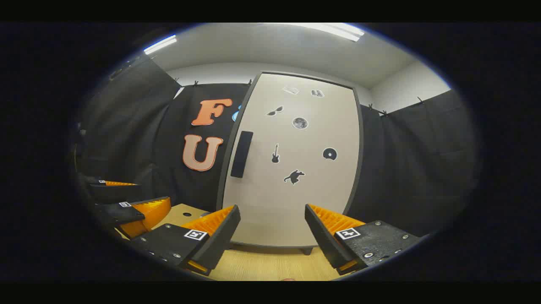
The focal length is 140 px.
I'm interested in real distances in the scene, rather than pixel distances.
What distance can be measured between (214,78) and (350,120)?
1715 mm

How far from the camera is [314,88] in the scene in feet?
1.394

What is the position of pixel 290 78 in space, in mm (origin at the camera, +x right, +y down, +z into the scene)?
(75, -341, 444)

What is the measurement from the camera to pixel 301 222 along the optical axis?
0.331m

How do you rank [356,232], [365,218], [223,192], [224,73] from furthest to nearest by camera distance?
[224,73]
[365,218]
[223,192]
[356,232]

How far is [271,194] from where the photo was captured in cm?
33.9

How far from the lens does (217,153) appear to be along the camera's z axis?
0.868 metres

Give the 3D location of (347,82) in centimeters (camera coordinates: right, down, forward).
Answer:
(116.4, -126.1, 153.7)

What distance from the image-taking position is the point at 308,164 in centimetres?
35.3

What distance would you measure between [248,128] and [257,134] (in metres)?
0.035

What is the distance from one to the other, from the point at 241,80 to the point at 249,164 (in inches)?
59.23

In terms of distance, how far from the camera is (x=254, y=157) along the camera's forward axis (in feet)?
1.177

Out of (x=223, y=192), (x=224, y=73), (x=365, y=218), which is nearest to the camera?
(x=223, y=192)

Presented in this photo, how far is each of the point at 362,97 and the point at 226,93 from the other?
1864 mm

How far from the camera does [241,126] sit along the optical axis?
38.0 centimetres

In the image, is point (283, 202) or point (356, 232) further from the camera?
point (283, 202)

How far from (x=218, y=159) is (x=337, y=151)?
0.750m

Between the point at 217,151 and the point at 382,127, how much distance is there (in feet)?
4.619

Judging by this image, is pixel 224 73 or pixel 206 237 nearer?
pixel 206 237

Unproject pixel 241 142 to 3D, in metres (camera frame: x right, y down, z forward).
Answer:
(-0.077, -0.037, 0.347)

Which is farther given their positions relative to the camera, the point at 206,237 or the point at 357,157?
the point at 357,157

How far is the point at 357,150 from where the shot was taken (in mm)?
350

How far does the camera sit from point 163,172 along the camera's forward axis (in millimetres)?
796
